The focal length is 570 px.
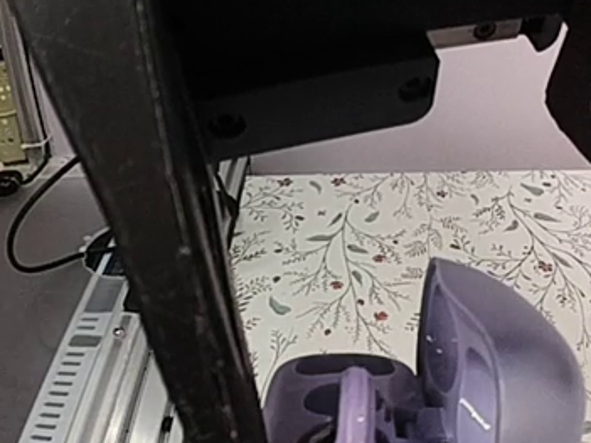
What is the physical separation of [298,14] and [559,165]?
0.736 meters

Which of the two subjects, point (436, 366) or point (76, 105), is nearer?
point (76, 105)

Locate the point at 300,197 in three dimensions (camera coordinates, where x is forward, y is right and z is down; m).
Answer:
(0.659, 0.006, -0.027)

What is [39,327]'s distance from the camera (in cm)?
48.9

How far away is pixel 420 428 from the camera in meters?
0.079

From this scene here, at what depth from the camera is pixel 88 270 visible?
55.7cm

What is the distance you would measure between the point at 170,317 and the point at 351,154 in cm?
70.5

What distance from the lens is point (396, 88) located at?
115 mm

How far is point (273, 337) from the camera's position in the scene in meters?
0.474

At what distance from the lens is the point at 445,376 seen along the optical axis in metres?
0.081

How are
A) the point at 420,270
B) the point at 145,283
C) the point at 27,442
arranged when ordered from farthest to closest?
the point at 420,270 → the point at 27,442 → the point at 145,283

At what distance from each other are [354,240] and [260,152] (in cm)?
46.9

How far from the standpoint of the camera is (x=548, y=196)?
63.2 centimetres

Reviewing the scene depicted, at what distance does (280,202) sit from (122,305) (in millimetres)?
223

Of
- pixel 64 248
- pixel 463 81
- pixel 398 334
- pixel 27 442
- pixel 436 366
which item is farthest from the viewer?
pixel 463 81

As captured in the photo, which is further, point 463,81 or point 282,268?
point 463,81

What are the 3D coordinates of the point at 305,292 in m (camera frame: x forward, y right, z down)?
(0.522, 0.009, 0.064)

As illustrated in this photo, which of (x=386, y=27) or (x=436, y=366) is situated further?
(x=386, y=27)

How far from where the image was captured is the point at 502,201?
0.629m

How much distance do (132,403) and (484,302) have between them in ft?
1.293

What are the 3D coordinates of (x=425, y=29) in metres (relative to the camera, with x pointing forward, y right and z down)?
(0.112, 0.027, -0.040)

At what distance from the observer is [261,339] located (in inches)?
18.62

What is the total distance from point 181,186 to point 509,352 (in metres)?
0.042
